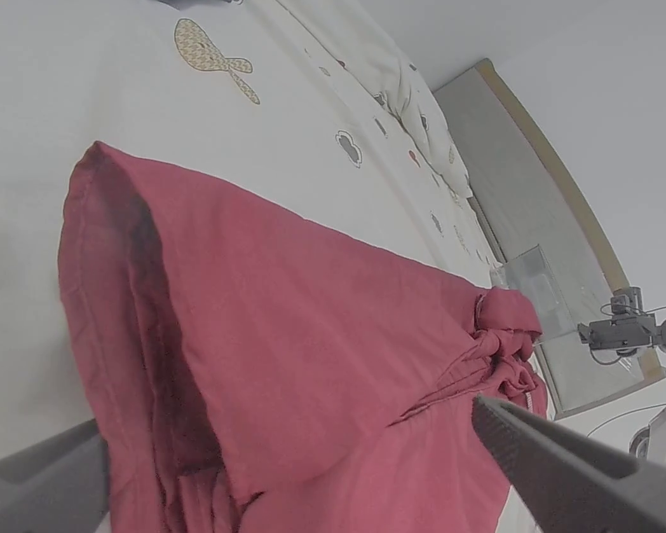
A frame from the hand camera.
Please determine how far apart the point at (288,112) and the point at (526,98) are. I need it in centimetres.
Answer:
156.7
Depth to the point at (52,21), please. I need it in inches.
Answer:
3.9
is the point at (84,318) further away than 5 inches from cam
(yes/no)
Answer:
no
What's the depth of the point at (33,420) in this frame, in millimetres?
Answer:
59
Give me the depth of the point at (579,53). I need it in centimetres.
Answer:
117.0
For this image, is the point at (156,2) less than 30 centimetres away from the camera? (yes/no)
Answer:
yes
